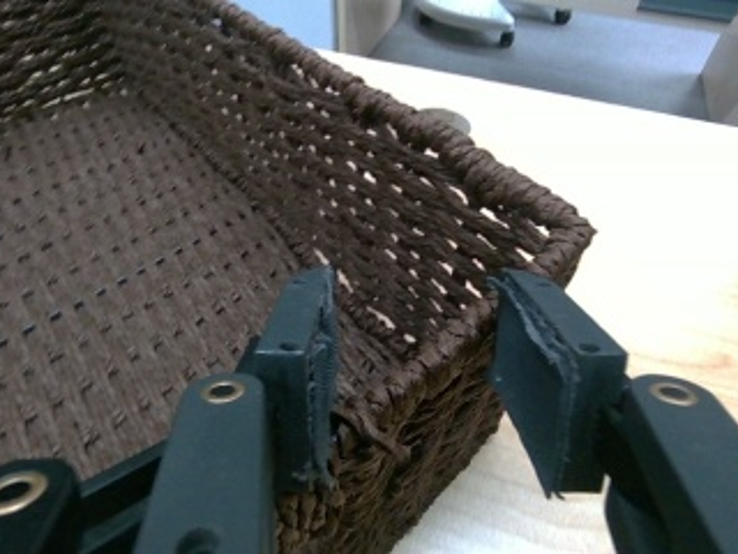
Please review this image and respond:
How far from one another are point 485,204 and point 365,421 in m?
0.103

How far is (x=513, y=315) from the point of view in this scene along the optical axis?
0.094 m

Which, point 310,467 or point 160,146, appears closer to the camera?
point 310,467

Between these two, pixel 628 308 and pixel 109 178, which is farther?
pixel 109 178

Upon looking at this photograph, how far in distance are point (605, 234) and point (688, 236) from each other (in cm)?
5.1

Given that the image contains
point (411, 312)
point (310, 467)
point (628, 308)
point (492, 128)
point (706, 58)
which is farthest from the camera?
point (706, 58)

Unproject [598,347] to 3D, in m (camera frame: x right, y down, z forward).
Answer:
(0.034, 0.010, 0.073)

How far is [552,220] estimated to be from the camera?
15.0 centimetres

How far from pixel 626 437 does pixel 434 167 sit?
130mm

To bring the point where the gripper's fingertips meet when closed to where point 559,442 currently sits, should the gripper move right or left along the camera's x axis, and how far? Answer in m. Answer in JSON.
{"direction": "right", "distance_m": 0.019}

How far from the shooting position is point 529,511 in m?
0.195

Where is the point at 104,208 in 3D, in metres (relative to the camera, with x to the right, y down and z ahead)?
(-0.153, -0.039, 0.291)

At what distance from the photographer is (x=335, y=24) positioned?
4.889 feet

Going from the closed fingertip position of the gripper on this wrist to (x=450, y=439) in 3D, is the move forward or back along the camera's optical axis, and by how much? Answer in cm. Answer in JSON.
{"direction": "forward", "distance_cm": 4.9}

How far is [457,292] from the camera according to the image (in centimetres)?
19.0

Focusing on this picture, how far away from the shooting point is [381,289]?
228 millimetres

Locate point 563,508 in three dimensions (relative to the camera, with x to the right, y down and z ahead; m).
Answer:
(0.077, 0.091, 0.195)

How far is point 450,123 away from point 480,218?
9.12 inches

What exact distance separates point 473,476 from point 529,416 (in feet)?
0.431

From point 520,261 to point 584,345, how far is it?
0.306ft

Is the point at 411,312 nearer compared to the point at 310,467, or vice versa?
the point at 310,467

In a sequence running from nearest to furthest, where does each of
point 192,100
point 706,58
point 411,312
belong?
point 411,312
point 192,100
point 706,58

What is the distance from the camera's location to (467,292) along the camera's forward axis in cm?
18.6

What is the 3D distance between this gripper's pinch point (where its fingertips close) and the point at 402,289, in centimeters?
10.5

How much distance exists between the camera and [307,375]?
0.074m

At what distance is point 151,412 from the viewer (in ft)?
0.681

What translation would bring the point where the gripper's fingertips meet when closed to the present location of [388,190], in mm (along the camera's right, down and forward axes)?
(-2, -41, 89)
